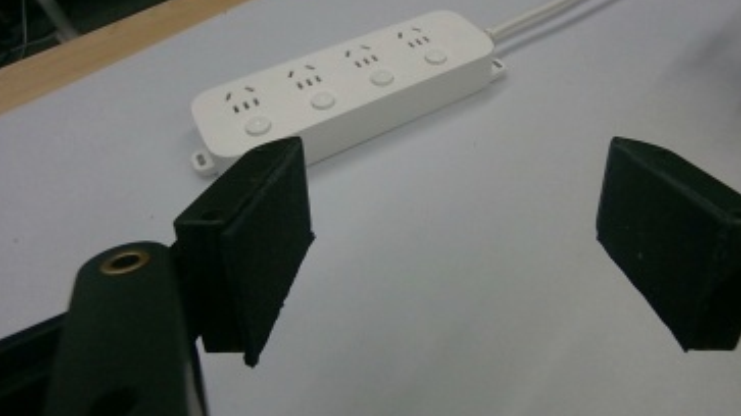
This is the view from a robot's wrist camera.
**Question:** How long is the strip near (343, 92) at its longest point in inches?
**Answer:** 7.9

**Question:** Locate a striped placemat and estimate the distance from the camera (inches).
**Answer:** not visible

